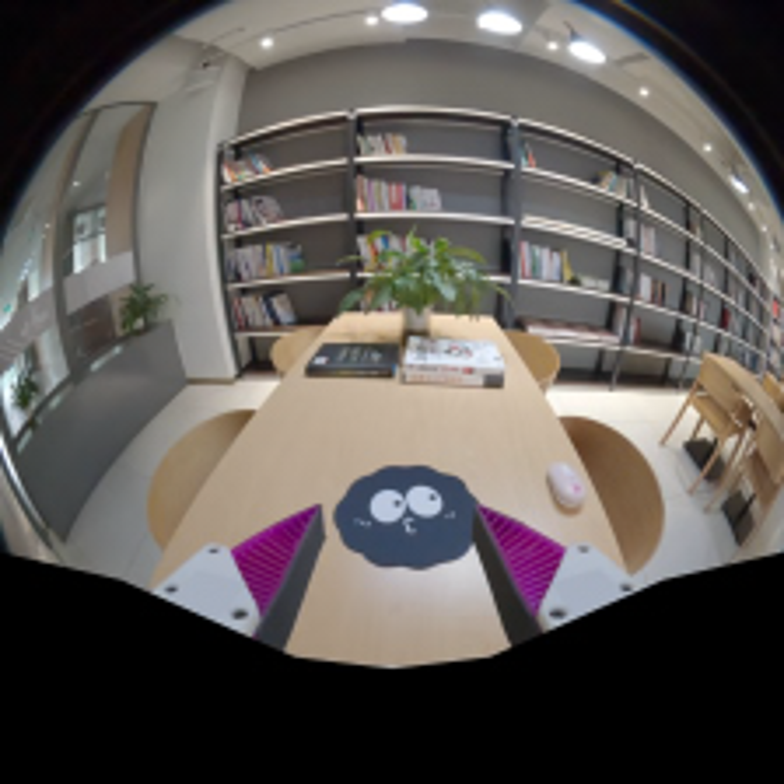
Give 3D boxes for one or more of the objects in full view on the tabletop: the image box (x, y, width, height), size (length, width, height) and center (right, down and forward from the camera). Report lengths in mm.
- white computer mouse: [546, 462, 38, 46]; [93, 46, 36]; [288, 160, 438] mm

